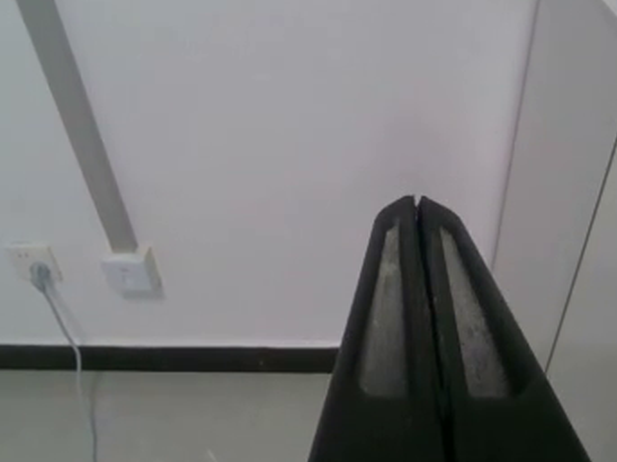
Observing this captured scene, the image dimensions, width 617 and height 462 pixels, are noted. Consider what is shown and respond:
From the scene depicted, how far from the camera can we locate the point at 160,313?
1020 millimetres

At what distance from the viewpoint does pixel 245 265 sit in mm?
940

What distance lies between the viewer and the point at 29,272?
38.14 inches

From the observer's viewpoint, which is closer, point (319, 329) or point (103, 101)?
point (103, 101)

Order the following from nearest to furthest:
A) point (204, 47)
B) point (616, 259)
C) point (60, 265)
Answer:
point (616, 259), point (204, 47), point (60, 265)

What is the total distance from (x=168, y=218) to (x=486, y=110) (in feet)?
1.575

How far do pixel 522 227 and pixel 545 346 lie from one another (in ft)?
0.533

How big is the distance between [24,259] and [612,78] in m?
0.871

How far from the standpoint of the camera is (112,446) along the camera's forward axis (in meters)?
1.018

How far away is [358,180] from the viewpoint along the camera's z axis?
826 mm

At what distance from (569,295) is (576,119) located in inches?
6.81

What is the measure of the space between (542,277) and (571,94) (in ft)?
0.704

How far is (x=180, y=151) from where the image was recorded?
0.820 m

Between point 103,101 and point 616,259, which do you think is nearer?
point 616,259

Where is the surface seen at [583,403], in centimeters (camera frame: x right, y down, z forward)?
(33.9, 21.4, 69.0)

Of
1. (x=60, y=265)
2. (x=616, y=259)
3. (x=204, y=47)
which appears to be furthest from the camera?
(x=60, y=265)

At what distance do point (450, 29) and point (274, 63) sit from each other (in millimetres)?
218

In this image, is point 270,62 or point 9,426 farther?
point 9,426

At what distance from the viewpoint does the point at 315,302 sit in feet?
3.218

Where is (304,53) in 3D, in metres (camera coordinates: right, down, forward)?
(-0.004, -0.217, 0.724)

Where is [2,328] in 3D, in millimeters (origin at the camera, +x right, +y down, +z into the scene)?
(-530, 170, 1072)

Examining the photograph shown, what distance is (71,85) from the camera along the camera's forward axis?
0.766 metres

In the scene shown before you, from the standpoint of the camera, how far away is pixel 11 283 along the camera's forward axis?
1000mm
